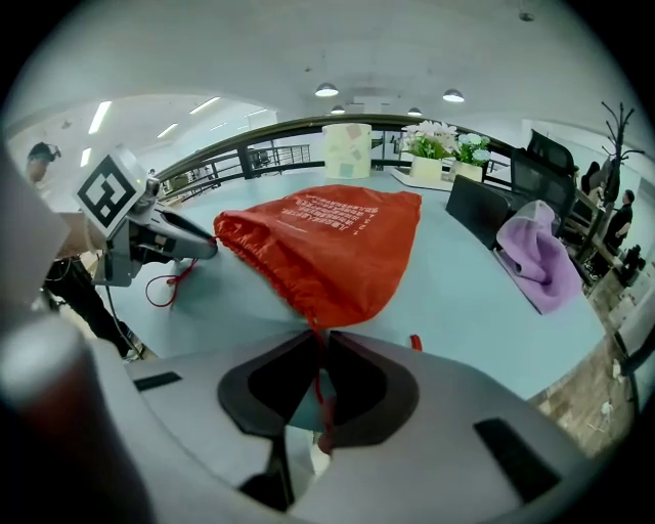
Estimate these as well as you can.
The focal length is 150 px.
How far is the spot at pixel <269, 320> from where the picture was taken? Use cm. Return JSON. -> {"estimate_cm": 12.2}
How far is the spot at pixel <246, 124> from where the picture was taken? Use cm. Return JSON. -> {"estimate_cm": 366.2}
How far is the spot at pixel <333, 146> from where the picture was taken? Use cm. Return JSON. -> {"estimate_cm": 45.6}
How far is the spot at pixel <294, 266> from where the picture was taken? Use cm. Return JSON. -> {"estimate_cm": 14.3}
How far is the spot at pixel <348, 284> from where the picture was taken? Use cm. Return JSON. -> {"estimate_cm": 12.8}
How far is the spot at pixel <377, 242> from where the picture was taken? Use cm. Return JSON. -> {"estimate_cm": 17.7}
